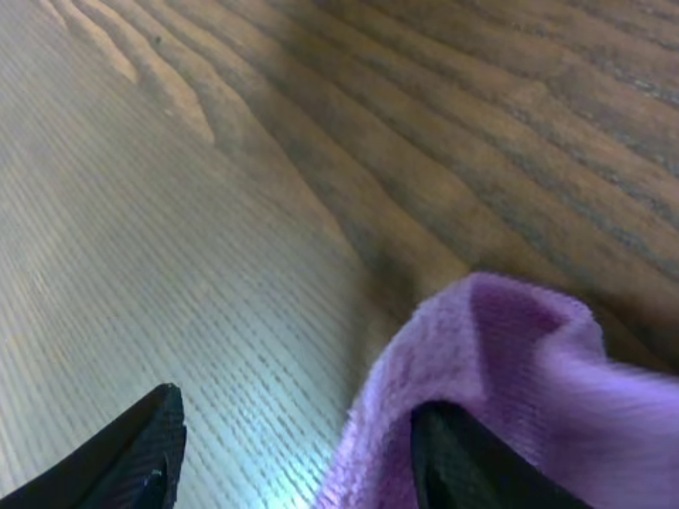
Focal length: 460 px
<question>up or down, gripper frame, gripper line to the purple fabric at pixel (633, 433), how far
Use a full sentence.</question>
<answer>Relative to where the jaws point in the wrist view, the purple fabric at pixel (633, 433) is 0.007 metres down.</answer>
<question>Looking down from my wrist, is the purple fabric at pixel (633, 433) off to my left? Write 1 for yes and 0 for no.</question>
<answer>0</answer>
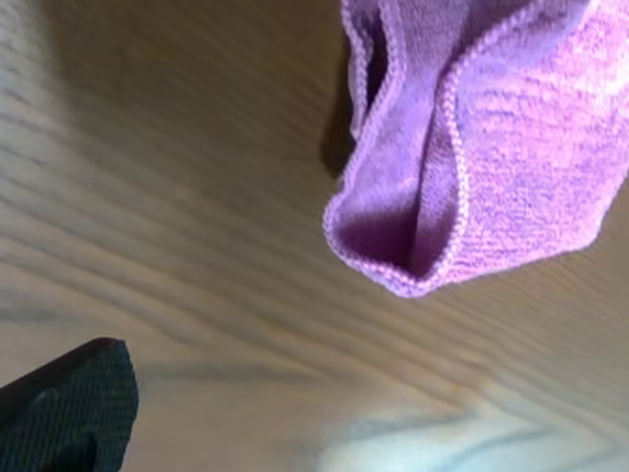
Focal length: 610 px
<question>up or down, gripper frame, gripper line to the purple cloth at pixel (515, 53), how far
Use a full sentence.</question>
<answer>Relative to where the jaws point in the wrist view, the purple cloth at pixel (515, 53) is 0.022 metres up.</answer>
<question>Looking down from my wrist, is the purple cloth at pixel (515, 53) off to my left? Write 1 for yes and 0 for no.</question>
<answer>0</answer>
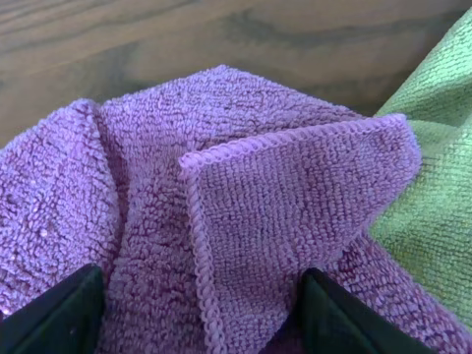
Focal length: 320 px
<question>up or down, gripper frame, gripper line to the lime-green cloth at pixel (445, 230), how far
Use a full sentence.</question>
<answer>Relative to where the jaws point in the wrist view, the lime-green cloth at pixel (445, 230) is 0.018 metres up.</answer>
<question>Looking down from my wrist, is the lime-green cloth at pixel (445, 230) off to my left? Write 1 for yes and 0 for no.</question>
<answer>0</answer>
